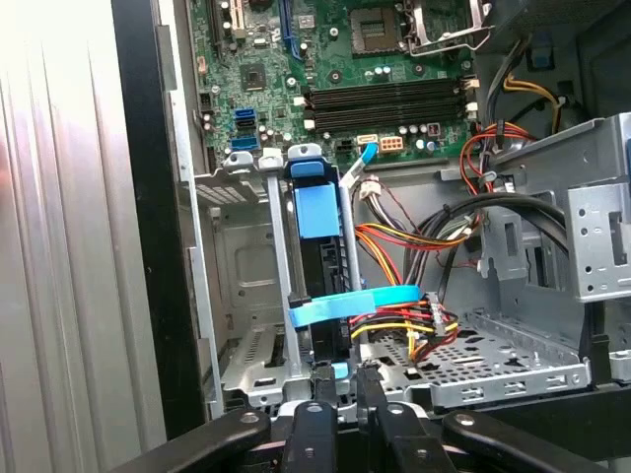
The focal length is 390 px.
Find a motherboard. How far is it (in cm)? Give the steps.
Location: (294, 71)
Edge pixels: (198, 83), (467, 83)
Apparent span = 467 - 198 = 269 px
Real span ≈ 23.5 cm
Distance from the camera = focal length × real span / apparent span = 390 × 23.5 / 269 = 34.1 cm
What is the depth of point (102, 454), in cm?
35.3
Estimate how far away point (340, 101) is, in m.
0.340
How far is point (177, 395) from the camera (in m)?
0.182
